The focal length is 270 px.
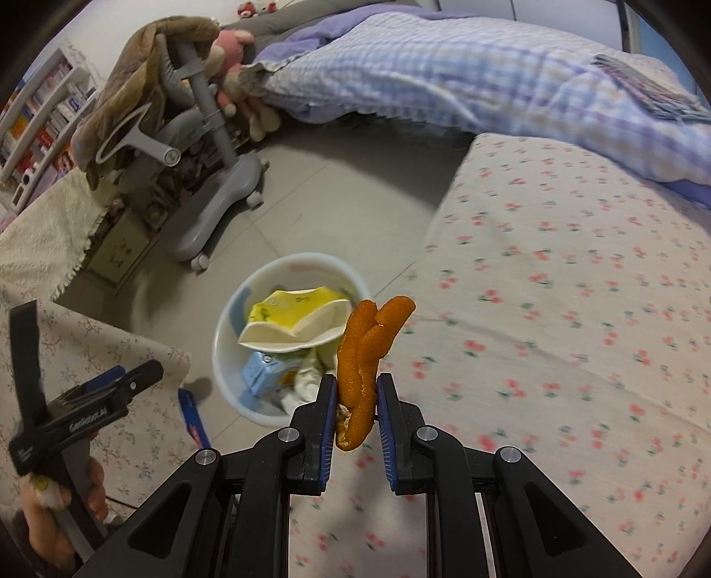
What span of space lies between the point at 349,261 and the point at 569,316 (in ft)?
1.856

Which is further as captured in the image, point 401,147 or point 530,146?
point 401,147

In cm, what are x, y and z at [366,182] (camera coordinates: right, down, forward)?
(2.8, -42.3, 81.4)

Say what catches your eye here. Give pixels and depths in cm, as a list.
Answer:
- bin [222,329]: 28.9 cm
- cherry-print table cloth [556,334]: 16.5 cm

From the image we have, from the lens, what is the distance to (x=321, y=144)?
104.5cm

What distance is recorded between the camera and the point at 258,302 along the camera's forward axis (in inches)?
12.78

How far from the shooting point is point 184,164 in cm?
116.9

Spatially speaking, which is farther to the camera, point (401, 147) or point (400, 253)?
point (401, 147)

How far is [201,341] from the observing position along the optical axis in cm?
73.5

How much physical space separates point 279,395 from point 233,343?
81 millimetres

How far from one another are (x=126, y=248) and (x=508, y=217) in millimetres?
1744

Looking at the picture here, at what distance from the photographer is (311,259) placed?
0.969 feet

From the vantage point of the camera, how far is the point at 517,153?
0.863 ft

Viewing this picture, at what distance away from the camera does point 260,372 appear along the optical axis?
27.6 cm

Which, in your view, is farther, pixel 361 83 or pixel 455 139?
pixel 455 139

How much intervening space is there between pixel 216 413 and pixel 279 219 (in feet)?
2.086

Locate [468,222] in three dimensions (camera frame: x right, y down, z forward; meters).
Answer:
(0.108, -0.088, 0.243)

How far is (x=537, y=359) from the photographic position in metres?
0.163
